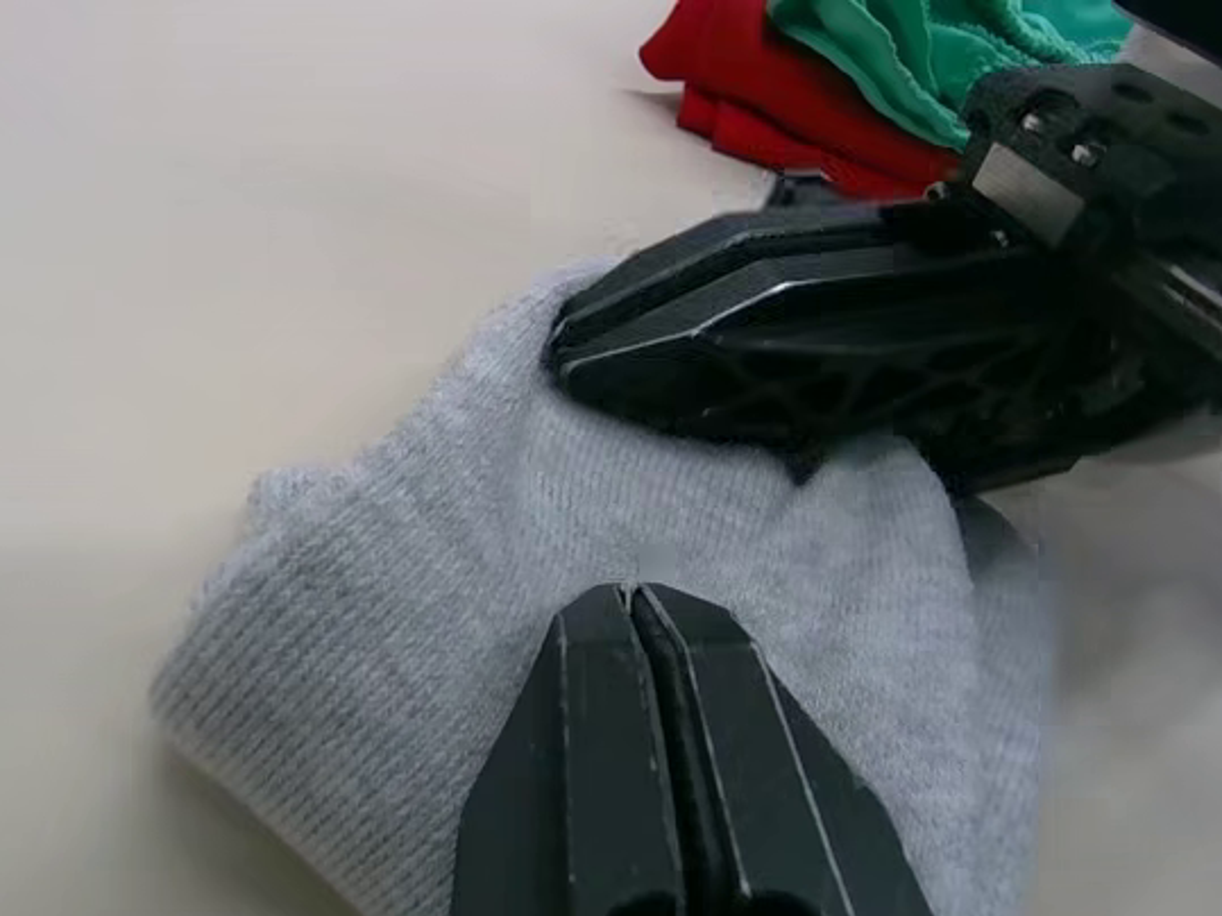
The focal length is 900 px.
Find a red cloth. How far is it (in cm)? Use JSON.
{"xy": [769, 103], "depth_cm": 28.0}
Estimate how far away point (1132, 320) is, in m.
0.123
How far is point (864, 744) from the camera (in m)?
0.094
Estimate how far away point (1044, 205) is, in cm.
12.6
